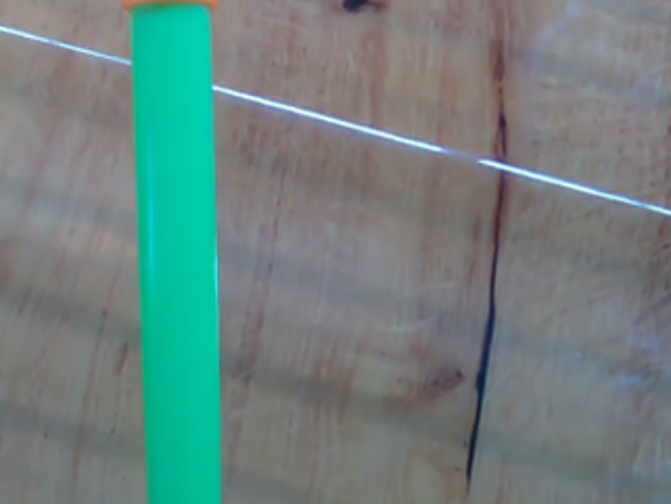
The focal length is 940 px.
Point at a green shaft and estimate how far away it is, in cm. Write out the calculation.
Location: (174, 26)
Opposite edges: (140, 303), (215, 301)
Size in the image = √((215 − 140)² + (303 − 301)²) = 75 px
Real size ≈ 1.1 cm
Distance from the camera = focal length × real size / size in the image = 940 × 1.1 / 75 = 13.8 cm
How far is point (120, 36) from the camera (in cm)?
37.0
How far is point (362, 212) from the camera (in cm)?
35.7
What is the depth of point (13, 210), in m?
0.344
